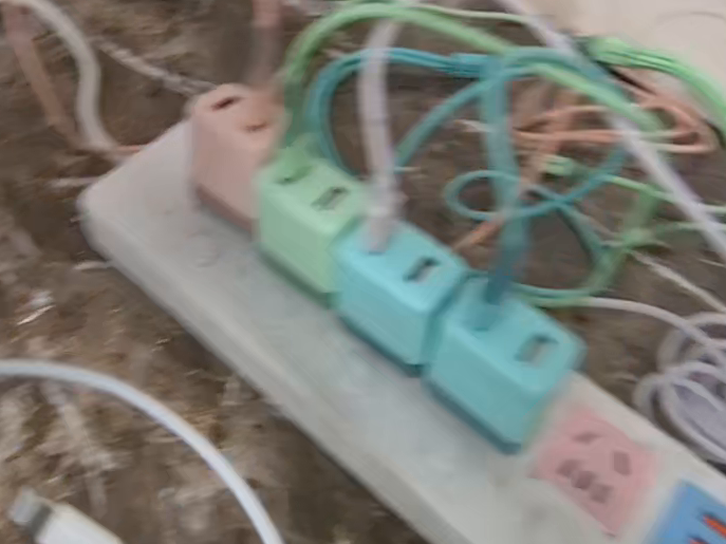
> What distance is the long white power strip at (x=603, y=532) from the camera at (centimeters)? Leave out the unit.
23.5
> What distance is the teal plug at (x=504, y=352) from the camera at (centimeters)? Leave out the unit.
21.9
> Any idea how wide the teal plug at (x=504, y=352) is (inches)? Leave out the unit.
1.5
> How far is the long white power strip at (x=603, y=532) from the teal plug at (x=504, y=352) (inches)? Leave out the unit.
2.8
